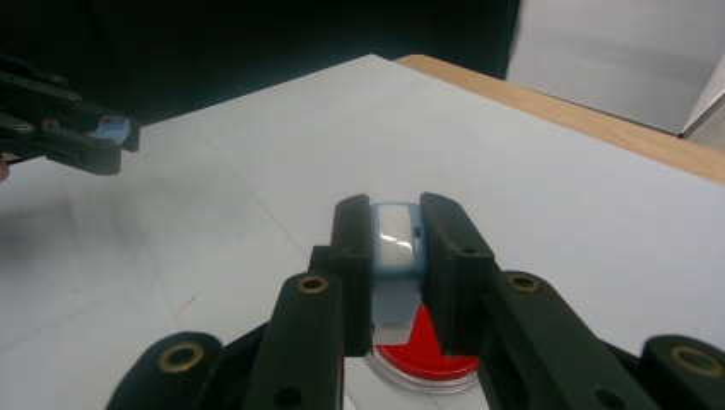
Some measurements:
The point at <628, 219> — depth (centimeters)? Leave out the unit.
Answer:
27.4
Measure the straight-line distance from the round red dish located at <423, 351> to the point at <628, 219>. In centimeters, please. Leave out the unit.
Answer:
19.6
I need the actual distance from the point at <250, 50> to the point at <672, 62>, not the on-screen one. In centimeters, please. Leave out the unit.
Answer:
141.9
